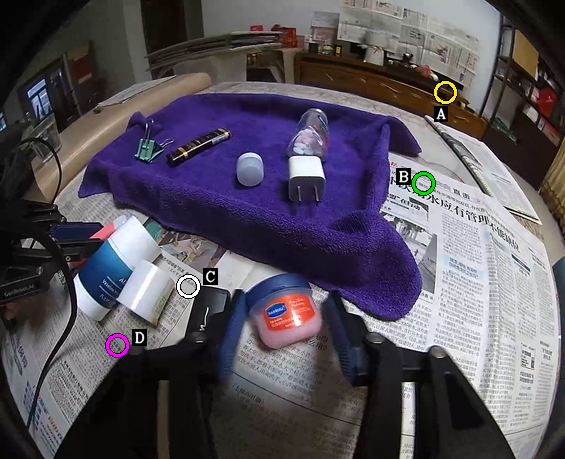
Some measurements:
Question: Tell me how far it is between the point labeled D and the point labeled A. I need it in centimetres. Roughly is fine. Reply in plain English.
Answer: The distance of the point labeled D from the point labeled A is about 221 centimeters.

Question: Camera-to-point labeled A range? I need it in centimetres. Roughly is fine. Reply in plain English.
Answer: Seen from the camera, the point labeled A lies at a depth of 112 centimeters.

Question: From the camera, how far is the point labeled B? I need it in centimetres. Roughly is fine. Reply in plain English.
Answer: The z-distance from the camera to the point labeled B is 20 centimeters.

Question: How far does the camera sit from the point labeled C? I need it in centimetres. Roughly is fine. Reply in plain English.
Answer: From the viewpoint of this photo, the point labeled C is 13 centimeters away.

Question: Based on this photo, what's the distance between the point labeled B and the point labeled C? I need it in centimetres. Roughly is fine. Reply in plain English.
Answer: The straight-line distance between the point labeled B and the point labeled C is 25 centimeters.

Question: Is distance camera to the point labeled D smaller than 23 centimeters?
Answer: yep

